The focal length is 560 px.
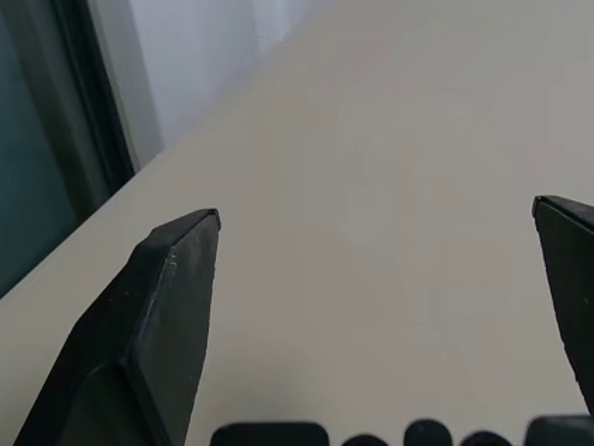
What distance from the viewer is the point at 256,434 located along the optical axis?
6.6 centimetres

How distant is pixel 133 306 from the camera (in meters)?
0.087

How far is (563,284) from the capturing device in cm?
10.8

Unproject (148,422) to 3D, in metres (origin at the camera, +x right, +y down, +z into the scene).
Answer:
(-0.022, 0.029, 0.085)

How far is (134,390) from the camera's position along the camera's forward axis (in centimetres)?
8.1

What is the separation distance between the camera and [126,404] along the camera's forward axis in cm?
8.2

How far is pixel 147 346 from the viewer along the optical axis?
0.083 metres

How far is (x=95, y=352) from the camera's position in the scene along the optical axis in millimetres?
80

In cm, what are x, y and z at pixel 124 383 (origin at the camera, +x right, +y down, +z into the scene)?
(-2.4, 2.2, 8.0)

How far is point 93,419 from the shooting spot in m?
0.078

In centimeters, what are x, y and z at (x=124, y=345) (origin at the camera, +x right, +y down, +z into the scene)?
(-2.4, 1.7, 8.0)

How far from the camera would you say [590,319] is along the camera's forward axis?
3.75 inches
